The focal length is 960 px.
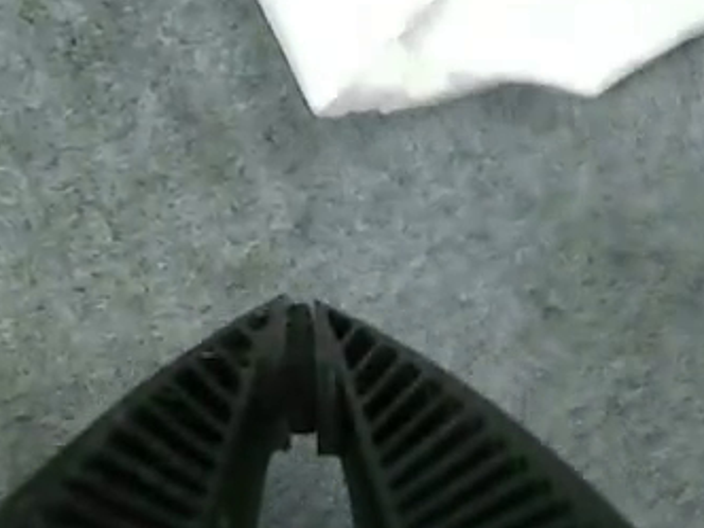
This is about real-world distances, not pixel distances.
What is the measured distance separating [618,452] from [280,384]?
7.95 inches

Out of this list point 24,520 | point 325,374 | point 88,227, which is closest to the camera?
point 24,520

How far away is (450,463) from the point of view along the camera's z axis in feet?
0.329

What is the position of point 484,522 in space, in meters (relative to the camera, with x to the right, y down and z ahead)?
(0.013, 0.025, 0.094)

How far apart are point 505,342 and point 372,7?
104mm

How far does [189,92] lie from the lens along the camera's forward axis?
0.235m

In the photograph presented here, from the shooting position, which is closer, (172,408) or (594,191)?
(172,408)

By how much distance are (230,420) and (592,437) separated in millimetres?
207

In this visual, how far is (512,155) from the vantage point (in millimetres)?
251

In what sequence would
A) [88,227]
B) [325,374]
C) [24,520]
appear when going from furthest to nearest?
[88,227] → [325,374] → [24,520]

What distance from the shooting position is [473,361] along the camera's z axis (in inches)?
10.93

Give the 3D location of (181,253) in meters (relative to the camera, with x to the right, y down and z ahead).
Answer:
(-0.044, -0.003, 0.253)

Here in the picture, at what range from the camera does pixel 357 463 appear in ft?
0.351

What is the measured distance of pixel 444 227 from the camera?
0.847 ft

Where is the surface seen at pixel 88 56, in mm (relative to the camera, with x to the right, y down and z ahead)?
(-63, -49, 229)

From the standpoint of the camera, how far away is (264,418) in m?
0.118

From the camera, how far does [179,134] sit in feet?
0.783

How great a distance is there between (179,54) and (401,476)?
0.156 m

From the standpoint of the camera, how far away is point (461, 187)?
0.253 meters

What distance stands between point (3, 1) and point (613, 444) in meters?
0.211

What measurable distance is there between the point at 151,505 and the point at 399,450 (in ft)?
0.086

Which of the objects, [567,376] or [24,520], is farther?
[567,376]

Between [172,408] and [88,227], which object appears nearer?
[172,408]
